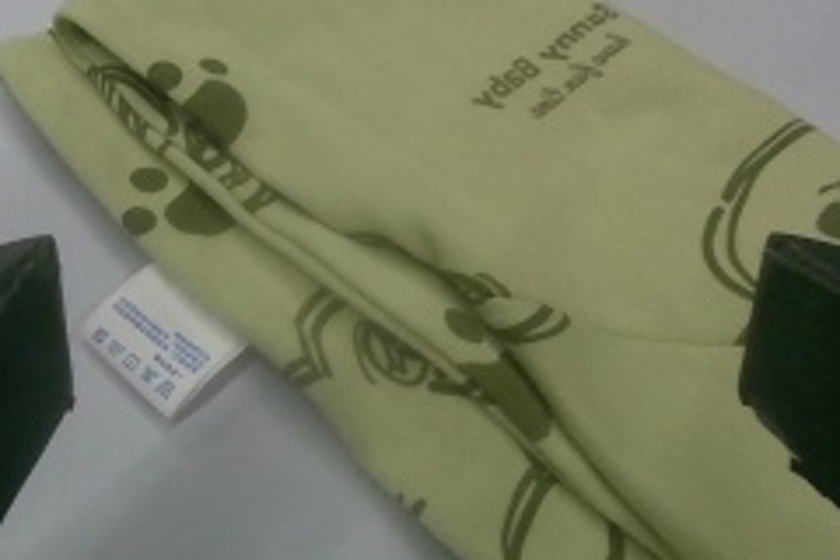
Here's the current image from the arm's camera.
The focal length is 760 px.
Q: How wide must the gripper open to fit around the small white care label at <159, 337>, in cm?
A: Approximately 1.7 cm.
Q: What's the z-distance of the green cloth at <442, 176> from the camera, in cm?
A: Approximately 15.2 cm.
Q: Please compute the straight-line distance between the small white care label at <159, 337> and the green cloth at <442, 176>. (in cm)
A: Approximately 6.3 cm.
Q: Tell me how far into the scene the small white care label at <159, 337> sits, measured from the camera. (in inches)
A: Approximately 5.6 in.
